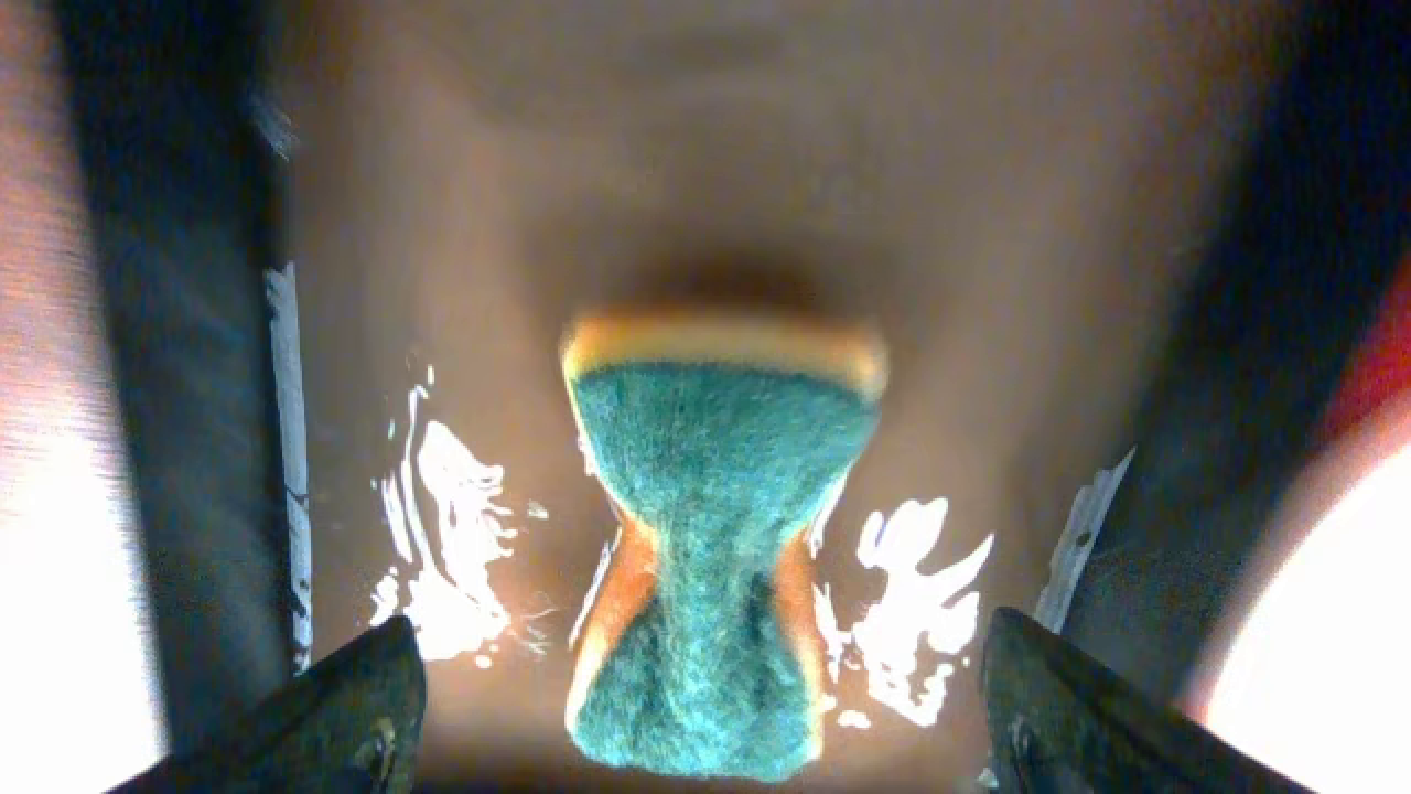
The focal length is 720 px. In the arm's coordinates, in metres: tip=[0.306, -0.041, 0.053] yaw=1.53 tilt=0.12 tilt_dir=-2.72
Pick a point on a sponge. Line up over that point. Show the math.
Sponge: pixel (722, 398)
Spot straight below the gripper: (711, 527)
Offset right in the picture ≈ 0.001 m
Offset up in the picture ≈ 0.025 m
Picture right, in the arm's axes = (cos(yaw), sin(yaw)) = (cos(1.53), sin(1.53)) = (0.041, 0.999)
Picture up, in the arm's axes = (-sin(yaw), cos(yaw)) = (-0.999, 0.041)
Move = offset right × picture right + offset up × picture up = 0.001 × (0.041, 0.999) + 0.025 × (-0.999, 0.041) = (-0.025, 0.002) m
New position = tip + move = (0.306, -0.041) + (-0.025, 0.002) = (0.281, -0.039) m
Length of the move = √((-0.025)² + 0.002²) = 0.025 m
Lined up before moving (within 0.02 m)? 0.025 ≥ 0.02, so no
